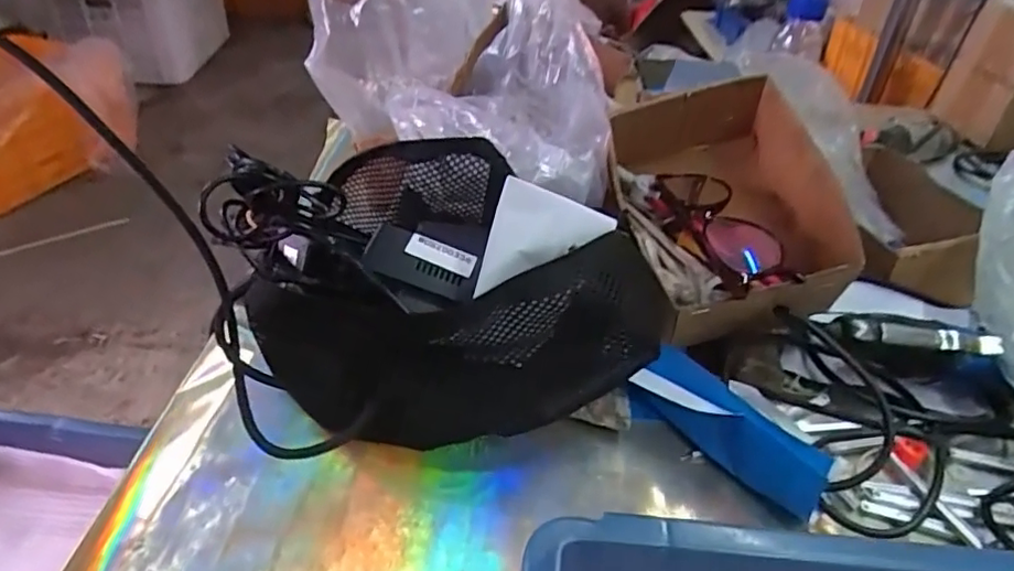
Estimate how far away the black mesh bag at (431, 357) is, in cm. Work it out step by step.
Edges: (266, 362), (668, 315)
True size across the view ≈ 24.0 cm
Size in the image = √((668 − 266)² + (362 − 315)²) = 405 px
Focal length ≈ 660 px
Distance from the camera = focal length × true size / size in the image = 660 × 24.0 / 405 = 39.1 cm
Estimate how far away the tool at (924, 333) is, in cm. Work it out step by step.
Edges: (825, 325), (1002, 346)
True size across the view ≈ 10.7 cm
Size in the image = √((1002 − 825)² + (346 − 325)²) = 178 px
Distance from the camera = focal length × true size / size in the image = 660 × 10.7 / 178 = 39.7 cm
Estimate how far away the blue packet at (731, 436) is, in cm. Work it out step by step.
Edges: (631, 378), (820, 498)
True size across the view ≈ 12.3 cm
Size in the image = √((820 − 631)² + (498 − 378)²) = 224 px
Distance from the camera = focal length × true size / size in the image = 660 × 12.3 / 224 = 36.2 cm
